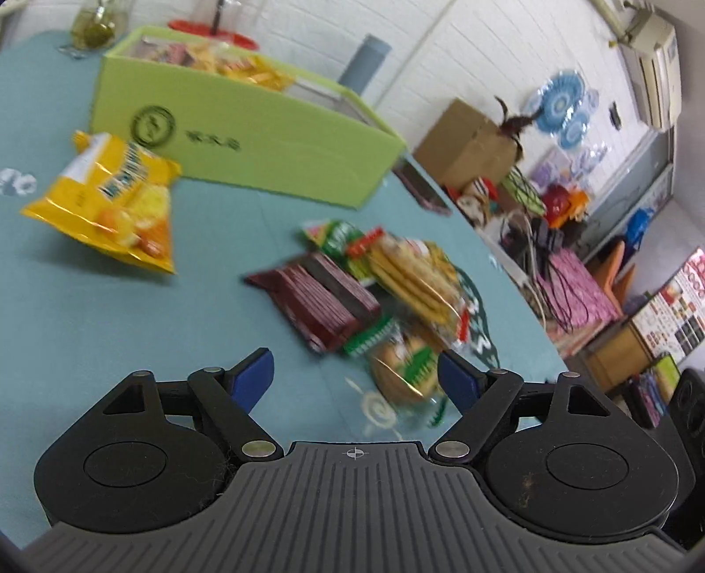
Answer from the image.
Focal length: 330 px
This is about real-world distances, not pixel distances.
What's the length of the vector from point (352,296) to point (535,355)?
=> I'd say 291 mm.
Compare point (352,296) with point (205,312): which one is closer to the camera?
=> Point (205,312), by the look of it.
So how far away from us is the cardboard carton seen at (469,141) in this picture?
=> Roughly 826 mm from the viewpoint.
